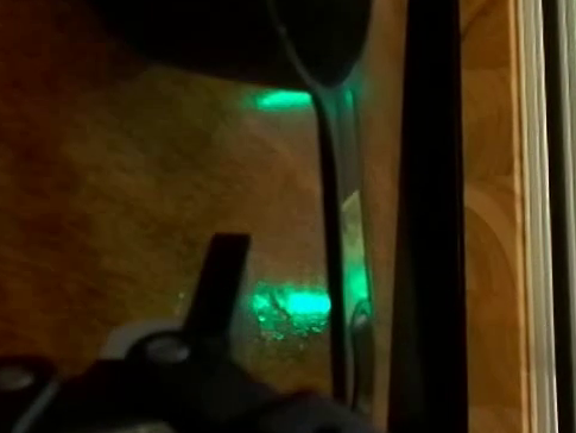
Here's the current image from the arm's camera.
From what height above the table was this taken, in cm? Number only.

9.3

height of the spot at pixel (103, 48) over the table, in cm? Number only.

0.0

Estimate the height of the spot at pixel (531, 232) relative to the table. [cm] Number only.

4.4

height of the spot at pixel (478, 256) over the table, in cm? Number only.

1.6

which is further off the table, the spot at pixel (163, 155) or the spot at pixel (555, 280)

spot at pixel (555, 280)

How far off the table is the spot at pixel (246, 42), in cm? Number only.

3.1

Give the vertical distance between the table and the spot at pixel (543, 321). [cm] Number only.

4.7

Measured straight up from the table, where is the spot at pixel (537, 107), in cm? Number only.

4.8

